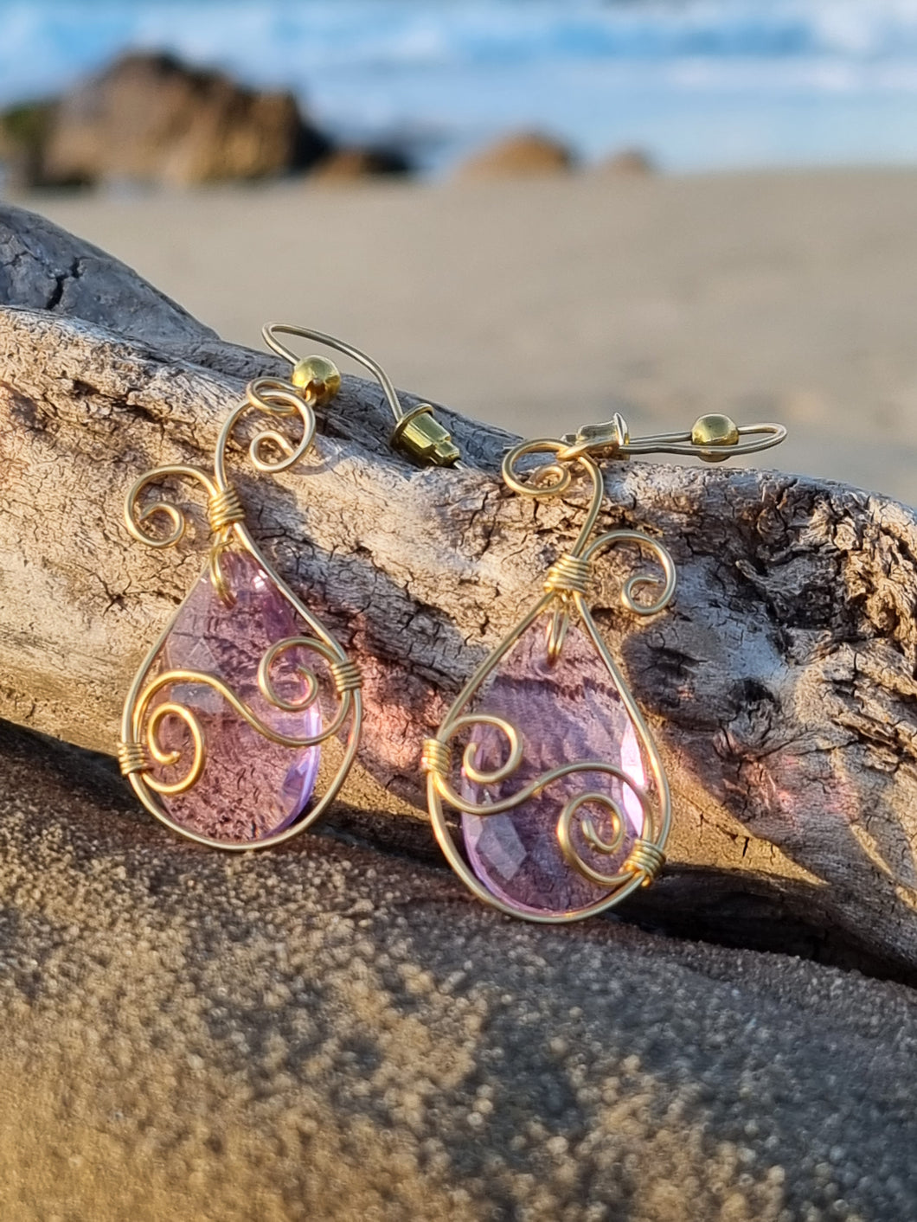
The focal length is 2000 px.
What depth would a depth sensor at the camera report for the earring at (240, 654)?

approx. 15.1 cm

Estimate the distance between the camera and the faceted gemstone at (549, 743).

approx. 14.8 cm

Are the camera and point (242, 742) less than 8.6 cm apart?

nope

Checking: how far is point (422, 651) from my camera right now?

approx. 15.2 cm

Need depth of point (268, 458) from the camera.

approx. 15.4 cm

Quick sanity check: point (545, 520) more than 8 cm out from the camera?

yep

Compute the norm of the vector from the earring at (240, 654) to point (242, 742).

approx. 0.7 cm

